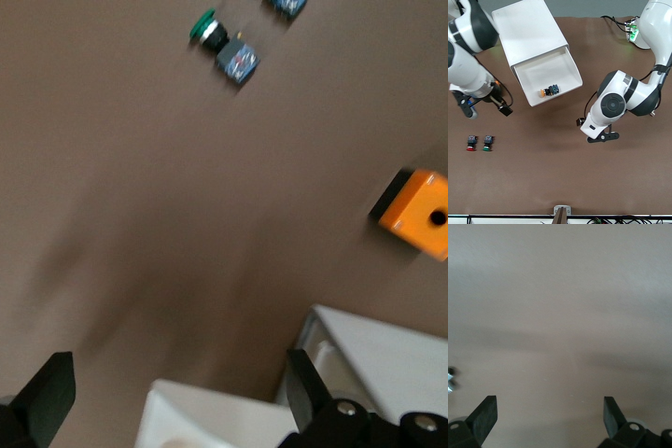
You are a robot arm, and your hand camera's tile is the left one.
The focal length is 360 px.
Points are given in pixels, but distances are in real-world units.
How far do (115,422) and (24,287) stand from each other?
249 mm

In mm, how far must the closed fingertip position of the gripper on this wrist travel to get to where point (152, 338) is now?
368

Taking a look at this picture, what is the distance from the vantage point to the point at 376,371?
0.369m

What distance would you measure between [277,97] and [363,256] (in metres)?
0.235

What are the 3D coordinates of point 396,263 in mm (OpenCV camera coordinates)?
(229, 53, 492)

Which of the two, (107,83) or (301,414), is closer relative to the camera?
(301,414)

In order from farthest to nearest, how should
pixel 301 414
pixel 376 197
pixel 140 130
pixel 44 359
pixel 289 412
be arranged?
pixel 44 359 → pixel 376 197 → pixel 140 130 → pixel 289 412 → pixel 301 414

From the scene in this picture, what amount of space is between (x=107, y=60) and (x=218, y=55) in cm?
13.4

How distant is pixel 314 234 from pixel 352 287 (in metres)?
0.094

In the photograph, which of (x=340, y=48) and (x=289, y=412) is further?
(x=340, y=48)

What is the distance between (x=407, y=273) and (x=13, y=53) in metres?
0.568

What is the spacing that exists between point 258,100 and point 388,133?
0.537ft

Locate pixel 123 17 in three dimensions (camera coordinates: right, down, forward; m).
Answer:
(-0.115, -0.236, 0.404)

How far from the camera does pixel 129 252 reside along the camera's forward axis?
0.474m

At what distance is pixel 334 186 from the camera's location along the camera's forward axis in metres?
0.463

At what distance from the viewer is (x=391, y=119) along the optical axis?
445 millimetres

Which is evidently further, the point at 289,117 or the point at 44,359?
the point at 44,359

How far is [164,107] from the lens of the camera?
431 millimetres

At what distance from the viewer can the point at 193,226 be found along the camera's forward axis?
469 millimetres

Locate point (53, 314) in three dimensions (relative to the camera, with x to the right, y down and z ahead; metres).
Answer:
(-0.239, 0.128, 0.492)

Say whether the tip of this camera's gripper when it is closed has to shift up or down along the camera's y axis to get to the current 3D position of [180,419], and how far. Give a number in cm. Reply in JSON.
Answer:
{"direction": "down", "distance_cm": 7.7}

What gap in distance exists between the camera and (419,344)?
47.5 centimetres

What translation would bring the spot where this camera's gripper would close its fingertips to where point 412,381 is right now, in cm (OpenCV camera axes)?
(21.1, 9.9, 21.0)

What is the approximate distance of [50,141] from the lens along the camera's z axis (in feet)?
1.425

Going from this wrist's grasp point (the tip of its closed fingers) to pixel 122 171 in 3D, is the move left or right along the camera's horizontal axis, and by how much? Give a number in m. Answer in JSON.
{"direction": "left", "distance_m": 0.108}

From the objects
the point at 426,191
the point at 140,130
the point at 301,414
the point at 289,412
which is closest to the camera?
the point at 301,414

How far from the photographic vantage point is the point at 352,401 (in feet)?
0.354
